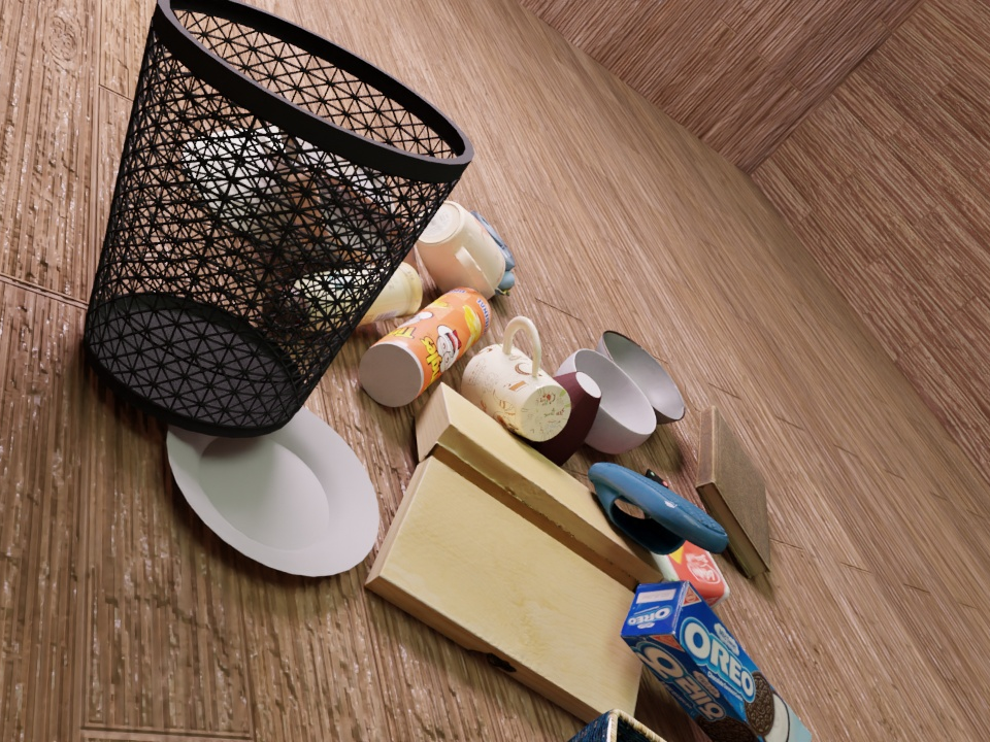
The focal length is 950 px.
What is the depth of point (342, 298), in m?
0.862
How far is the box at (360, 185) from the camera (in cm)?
96.2
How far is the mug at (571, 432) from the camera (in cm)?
100.0
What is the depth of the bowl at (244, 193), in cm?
96.9
